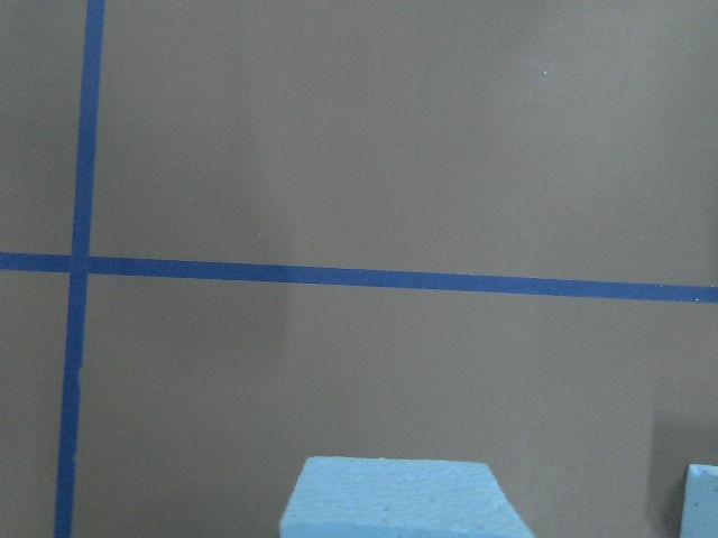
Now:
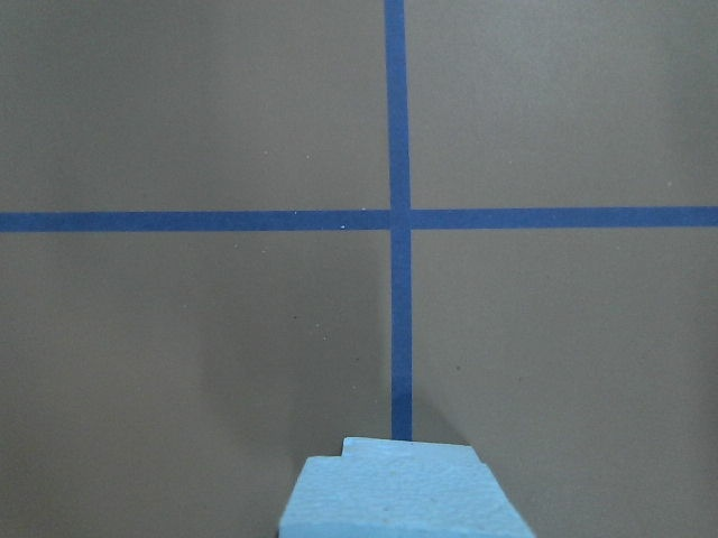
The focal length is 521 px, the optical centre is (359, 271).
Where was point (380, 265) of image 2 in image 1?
out of view
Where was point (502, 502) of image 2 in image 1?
moved
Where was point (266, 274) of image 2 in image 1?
[639, 331]
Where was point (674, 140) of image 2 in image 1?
out of view
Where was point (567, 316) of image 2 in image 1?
out of view
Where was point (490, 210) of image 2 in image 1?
out of view
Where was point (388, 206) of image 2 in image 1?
out of view
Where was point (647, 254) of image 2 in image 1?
out of view
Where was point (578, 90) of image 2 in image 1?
out of view
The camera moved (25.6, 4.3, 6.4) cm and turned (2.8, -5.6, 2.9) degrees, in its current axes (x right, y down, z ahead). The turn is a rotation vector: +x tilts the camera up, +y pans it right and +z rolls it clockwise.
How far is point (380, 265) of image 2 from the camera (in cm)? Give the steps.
Match in image 1: out of view, so can't triangulate
Depth ≈ 24.7 cm
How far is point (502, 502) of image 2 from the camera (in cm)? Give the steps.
Match in image 1: it moved, so can't triangulate
Depth ≈ 15.9 cm
